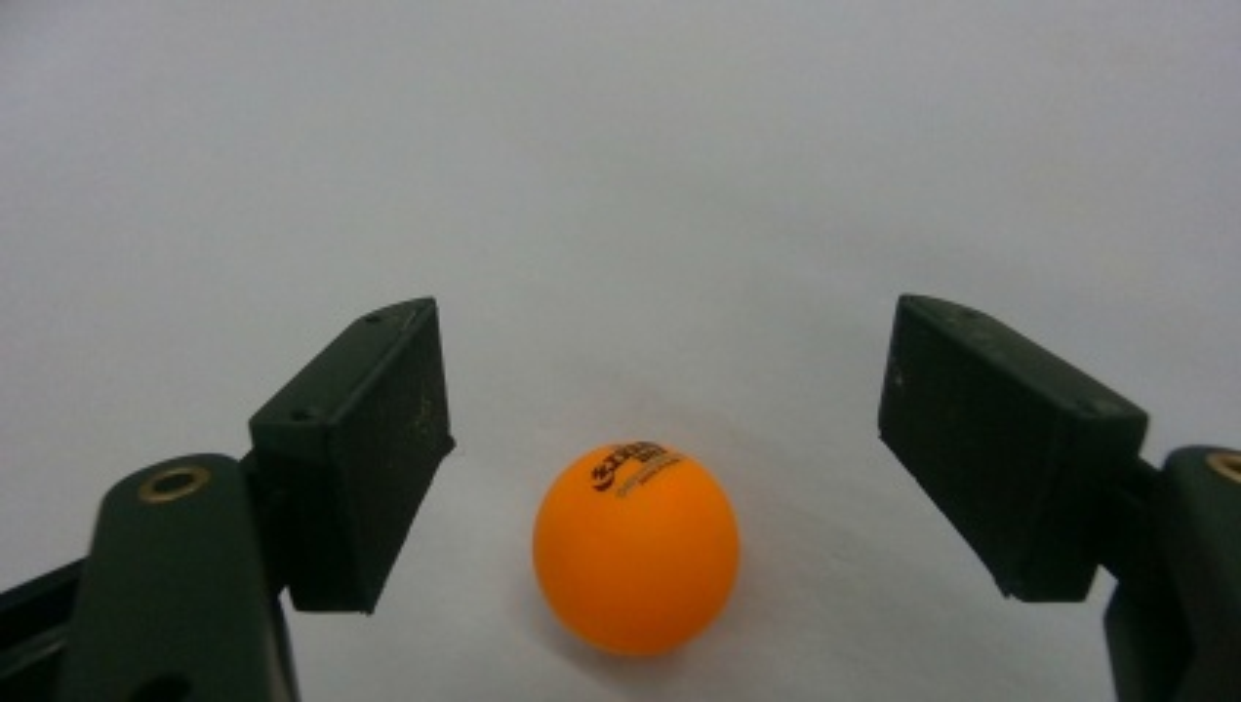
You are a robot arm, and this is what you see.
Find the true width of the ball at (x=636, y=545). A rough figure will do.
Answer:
About 4 centimeters.
